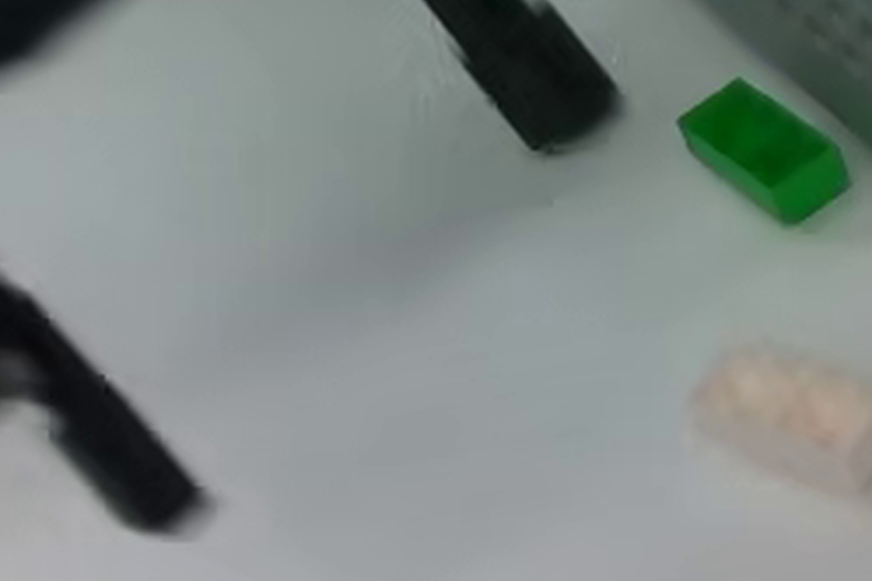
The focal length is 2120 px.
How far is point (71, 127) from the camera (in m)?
0.506
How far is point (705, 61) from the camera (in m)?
0.432
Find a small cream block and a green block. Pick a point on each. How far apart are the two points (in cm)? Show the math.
Small cream block: at (810, 421), depth ~ 34.9 cm
Green block: at (740, 127), depth ~ 39.6 cm
Difference across the image ~ 4.7 cm
Depth difference = 39.6 - 34.9 = 4.7 cm
Straight-line distance = sqrt(difference across the image**2 + depth difference**2) = sqrt(4.7**2 + 4.7**2) = 6.6 cm
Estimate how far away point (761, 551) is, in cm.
33.8
